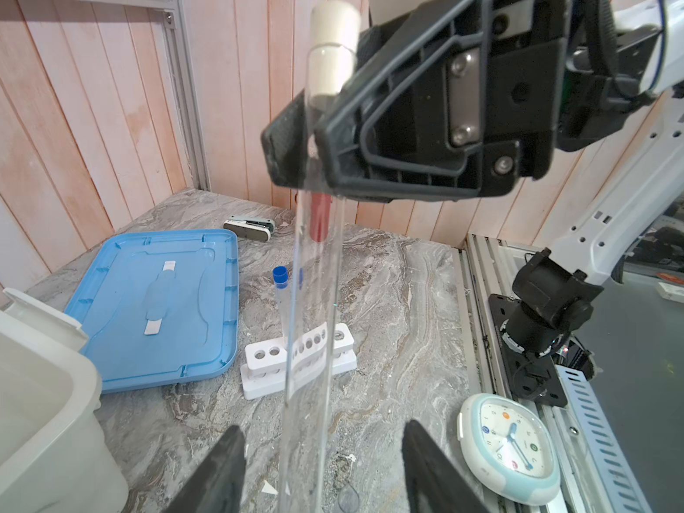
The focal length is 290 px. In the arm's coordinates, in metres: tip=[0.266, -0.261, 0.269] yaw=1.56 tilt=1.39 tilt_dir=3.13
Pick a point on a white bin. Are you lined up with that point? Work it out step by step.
White bin: at (12, 459)
Where the gripper would land if it went straight down: (318, 464)
Offset right in the image ≈ -0.164 m
Offset up in the image ≈ 0.026 m
Image right, in the arm's axes = (cos(yaw), sin(yaw)) = (cos(1.56), sin(1.56)) = (0.011, 1.000)
Image up, in the arm's axes = (-sin(yaw), cos(yaw)) = (-1.000, 0.011)
Move = offset right · image right + offset up · image up = -0.164 · (0.011, 1.000) + 0.026 · (-1.000, 0.011) = (-0.028, -0.164) m
Target = tip + move = (0.266, -0.261) + (-0.028, -0.164) = (0.238, -0.425) m
Length of the move = √((-0.028)² + (-0.164)²) = 0.166 m
Lined up (within 0.02 m)? 0.166 ≥ 0.02, so no
